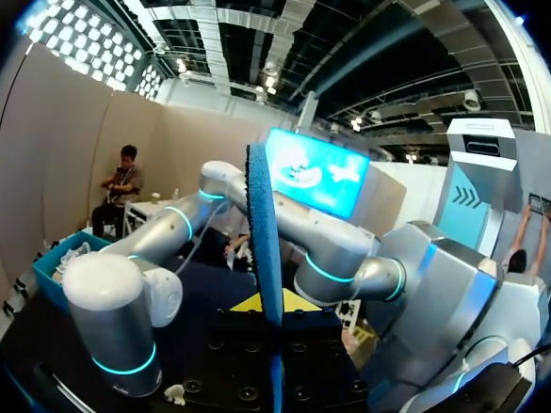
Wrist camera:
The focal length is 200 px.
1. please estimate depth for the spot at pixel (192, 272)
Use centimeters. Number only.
95
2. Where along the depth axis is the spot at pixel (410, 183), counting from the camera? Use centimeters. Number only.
258
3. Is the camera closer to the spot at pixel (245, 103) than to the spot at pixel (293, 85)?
no
